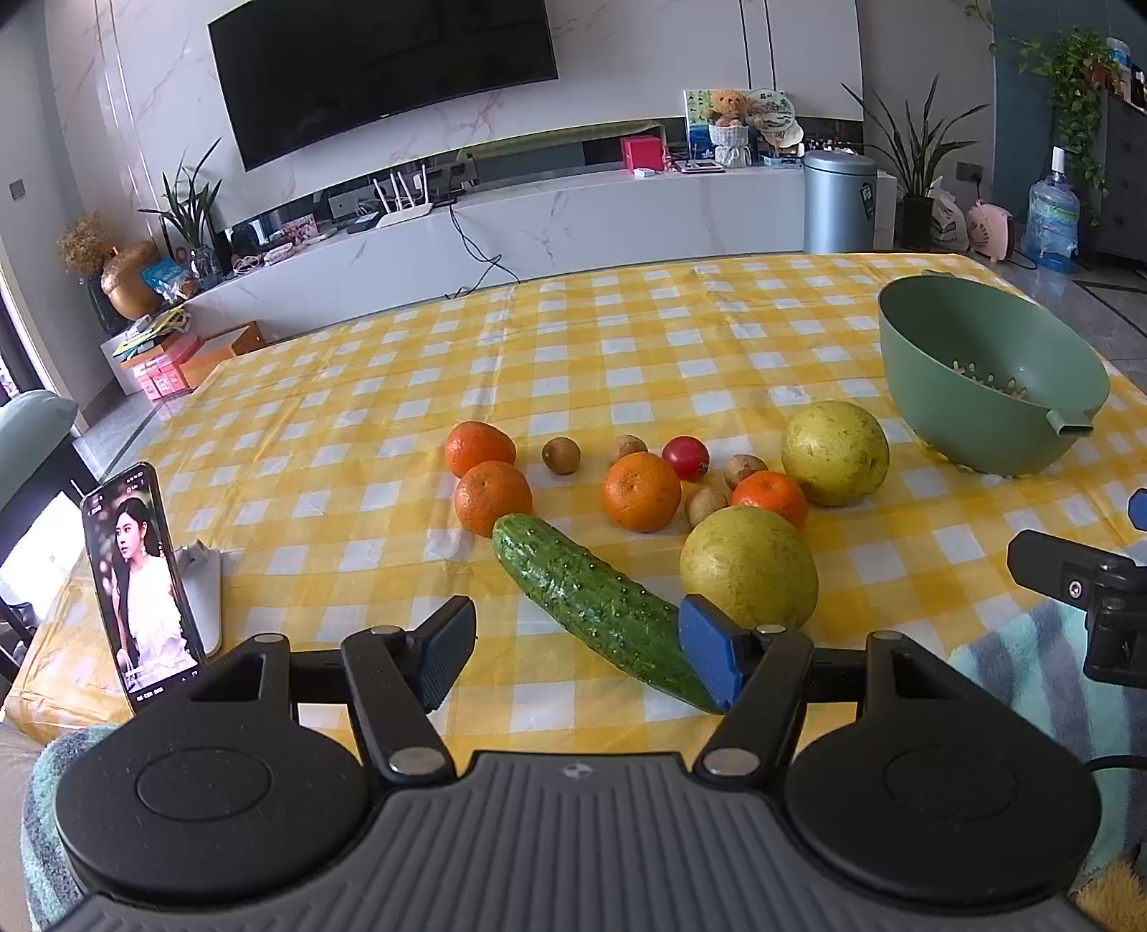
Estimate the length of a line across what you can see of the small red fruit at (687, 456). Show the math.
Physical span ≈ 3.0 cm
Endpoints: (673, 439), (703, 475)
Apparent span = √((703 − 673)² + (475 − 439)²) = 47 px
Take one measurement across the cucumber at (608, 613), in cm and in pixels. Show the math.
Physical span ≈ 3.6 cm
Endpoints: (588, 645), (631, 580)
Apparent span = √((631 − 588)² + (645 − 580)²) = 78 px
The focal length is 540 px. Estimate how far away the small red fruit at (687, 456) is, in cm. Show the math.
Distance = focal length × physical span / apparent span = 540 × 3.0 / 47 = 34.5 cm
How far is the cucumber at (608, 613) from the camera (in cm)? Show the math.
Distance = focal length × physical span / apparent span = 540 × 3.6 / 78 = 24.9 cm
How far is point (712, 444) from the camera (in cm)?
36.4
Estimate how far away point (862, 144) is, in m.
1.634
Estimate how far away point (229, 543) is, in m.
0.364
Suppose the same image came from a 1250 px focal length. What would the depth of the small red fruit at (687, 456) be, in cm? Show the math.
Distance = focal length × physical span / apparent span = 1250 × 3.0 / 47 = 79.8 cm
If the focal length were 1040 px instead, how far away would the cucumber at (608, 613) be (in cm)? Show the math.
Distance = focal length × physical span / apparent span = 1040 × 3.6 / 78 = 48.0 cm
